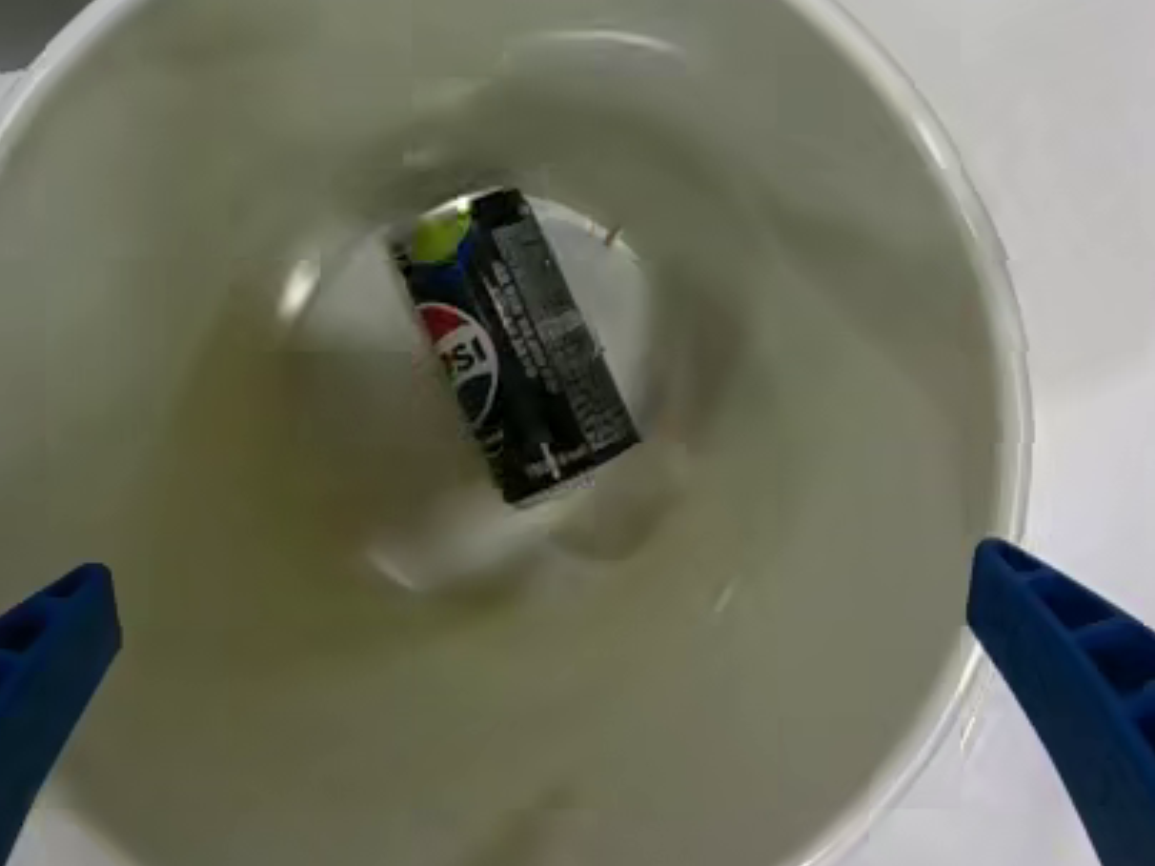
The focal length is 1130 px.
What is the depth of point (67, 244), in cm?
24.0
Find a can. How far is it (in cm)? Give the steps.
Position in the image: (513, 347)
Edges: (447, 206), (579, 481)
Span in the image = sqrt((579 - 447)**2 + (481 - 206)**2) = 305 px
Physical span ~ 10.4 cm
Depth = focal length * physical span / span in the image = 1130 * 10.4 / 305 = 38.5 cm
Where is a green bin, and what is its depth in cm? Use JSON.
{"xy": [804, 58], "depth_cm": 23.0}
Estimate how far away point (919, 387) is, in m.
0.24
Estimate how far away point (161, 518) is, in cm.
28.6
